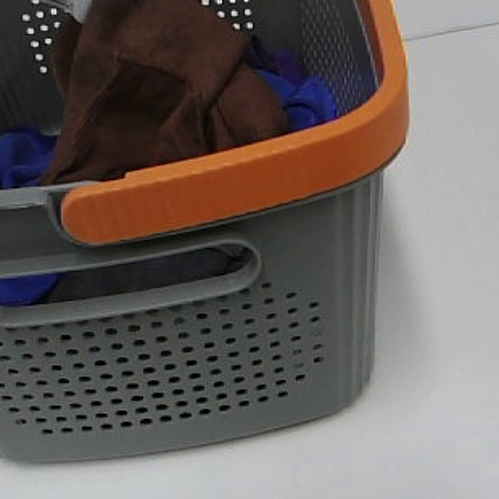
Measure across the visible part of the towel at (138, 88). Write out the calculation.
Physical span: about 14.2 cm
Edges: (61, 93), (264, 81)
Apparent span = sqrt((264 - 61)^2 + (93 - 81)^2) = 203 px
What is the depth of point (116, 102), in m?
0.487
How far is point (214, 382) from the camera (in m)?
0.391
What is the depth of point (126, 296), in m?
0.339
